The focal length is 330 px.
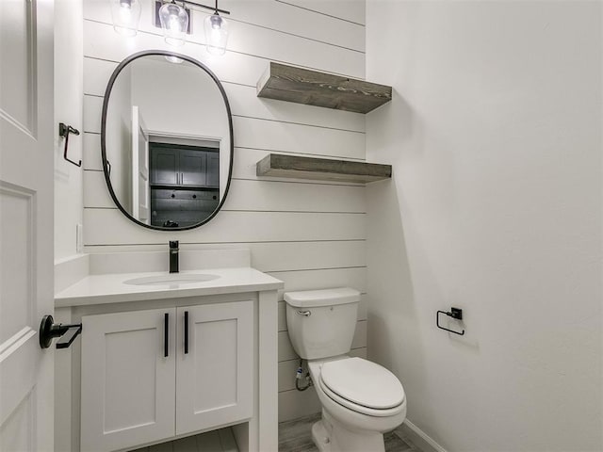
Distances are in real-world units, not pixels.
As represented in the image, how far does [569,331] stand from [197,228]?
5.39 feet

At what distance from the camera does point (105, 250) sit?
1602 mm

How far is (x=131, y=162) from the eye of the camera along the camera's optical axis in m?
1.67

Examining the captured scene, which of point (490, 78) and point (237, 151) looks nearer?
point (490, 78)

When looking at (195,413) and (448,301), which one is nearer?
(195,413)

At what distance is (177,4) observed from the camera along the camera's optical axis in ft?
5.58

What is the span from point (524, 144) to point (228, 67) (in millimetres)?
1513

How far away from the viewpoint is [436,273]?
63.3 inches

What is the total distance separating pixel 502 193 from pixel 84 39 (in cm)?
202

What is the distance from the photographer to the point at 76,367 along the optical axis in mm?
1135

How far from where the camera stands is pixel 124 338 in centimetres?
119

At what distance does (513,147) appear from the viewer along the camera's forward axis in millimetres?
1261

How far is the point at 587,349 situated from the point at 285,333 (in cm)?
137

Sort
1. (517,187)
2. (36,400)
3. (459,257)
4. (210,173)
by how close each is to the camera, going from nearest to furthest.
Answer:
(36,400) → (517,187) → (459,257) → (210,173)

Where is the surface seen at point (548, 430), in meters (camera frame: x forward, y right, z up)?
(1.15, 0.87, -0.72)

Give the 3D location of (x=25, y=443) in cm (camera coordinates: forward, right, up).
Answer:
(66, -56, -44)

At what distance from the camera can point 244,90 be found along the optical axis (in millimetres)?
1888

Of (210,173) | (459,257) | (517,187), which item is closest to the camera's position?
(517,187)

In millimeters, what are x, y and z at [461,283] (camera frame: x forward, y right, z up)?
(1477, 720, -261)

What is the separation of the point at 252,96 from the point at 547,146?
1.45 m

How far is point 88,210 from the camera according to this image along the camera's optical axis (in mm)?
1571

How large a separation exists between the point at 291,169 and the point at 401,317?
1034mm

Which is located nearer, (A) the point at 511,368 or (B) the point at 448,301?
(A) the point at 511,368
